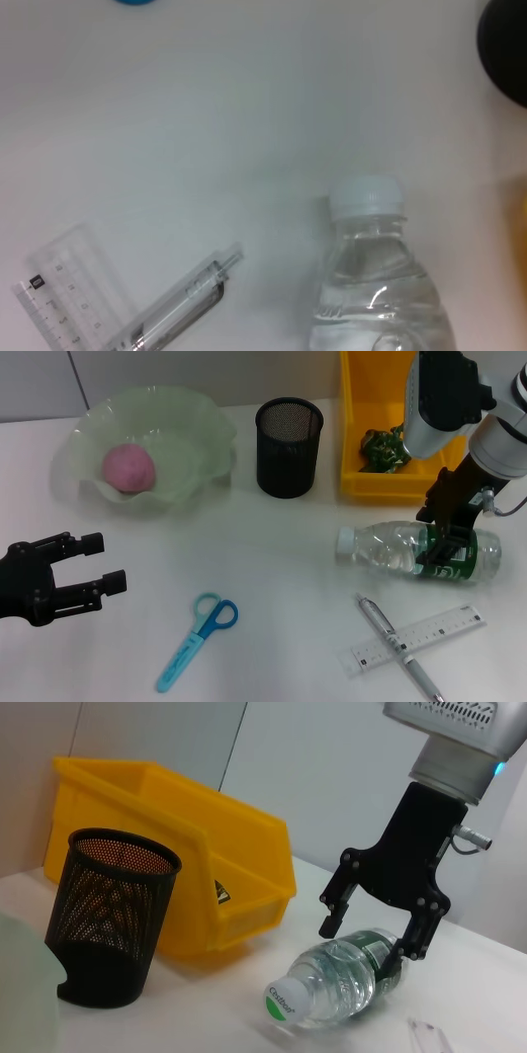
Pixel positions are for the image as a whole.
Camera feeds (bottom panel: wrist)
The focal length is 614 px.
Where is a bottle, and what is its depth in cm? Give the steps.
Pixel: (344, 979)
Edge pixels: (319, 944), (350, 1016)
Size in the image = √((350 - 319)² + (1016 - 944)²) = 78 px
Actual size ≈ 6.0 cm
Depth = focal length × actual size / size in the image = 614 × 6.0 / 78 = 47.2 cm
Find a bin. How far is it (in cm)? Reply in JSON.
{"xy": [191, 852], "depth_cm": 49.0}
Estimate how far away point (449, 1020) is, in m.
0.56
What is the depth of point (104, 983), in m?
0.43
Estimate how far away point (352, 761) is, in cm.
89.9
